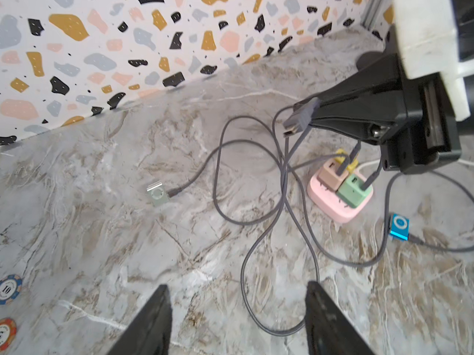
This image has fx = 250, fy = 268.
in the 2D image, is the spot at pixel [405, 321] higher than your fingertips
No.
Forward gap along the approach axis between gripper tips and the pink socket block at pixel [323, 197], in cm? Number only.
30.7
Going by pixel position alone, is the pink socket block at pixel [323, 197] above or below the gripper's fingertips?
Above.
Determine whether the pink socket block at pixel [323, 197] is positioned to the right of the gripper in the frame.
Yes.
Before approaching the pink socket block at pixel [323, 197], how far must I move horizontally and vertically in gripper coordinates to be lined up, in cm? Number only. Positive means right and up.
15.7, -18.0
